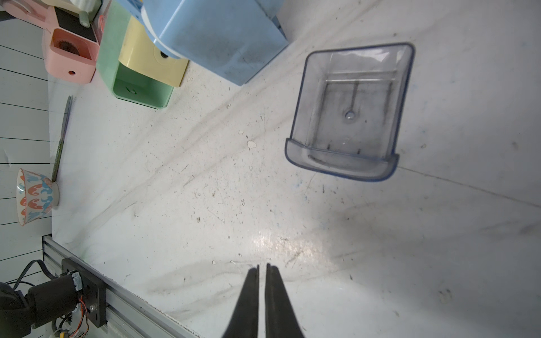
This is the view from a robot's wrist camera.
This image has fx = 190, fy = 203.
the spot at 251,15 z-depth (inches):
4.2
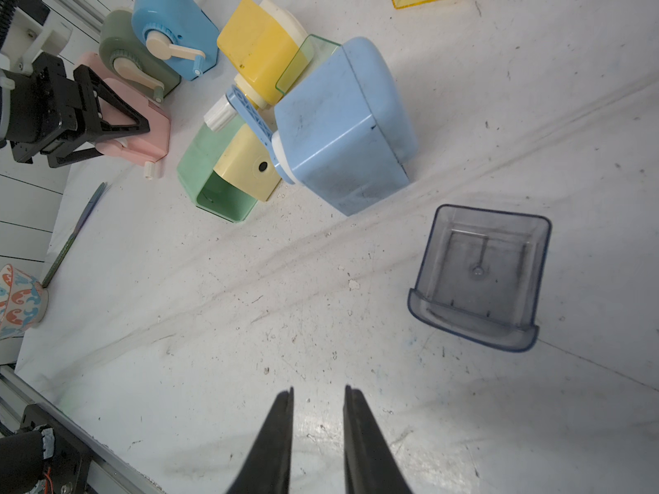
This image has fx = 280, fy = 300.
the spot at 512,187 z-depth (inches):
6.5
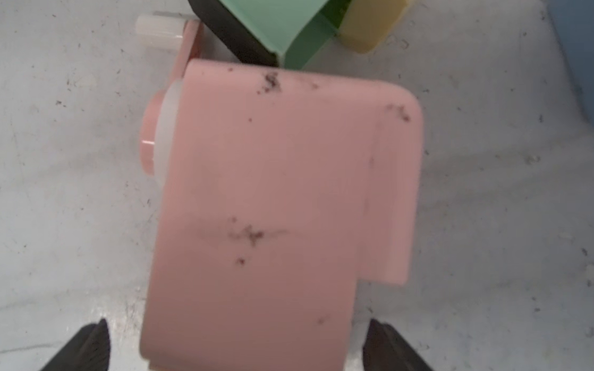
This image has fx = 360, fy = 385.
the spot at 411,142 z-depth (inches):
3.5
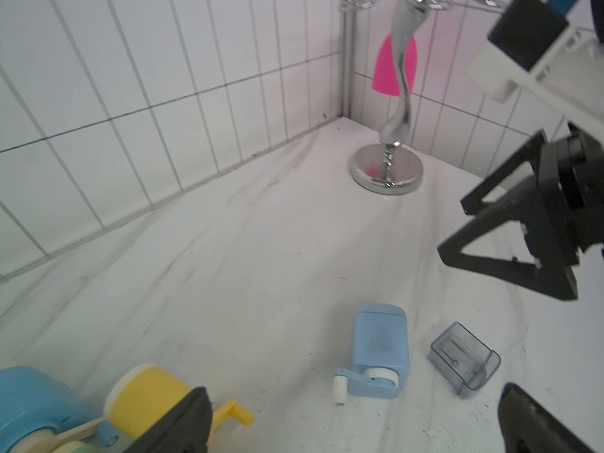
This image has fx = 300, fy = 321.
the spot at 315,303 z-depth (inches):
15.5
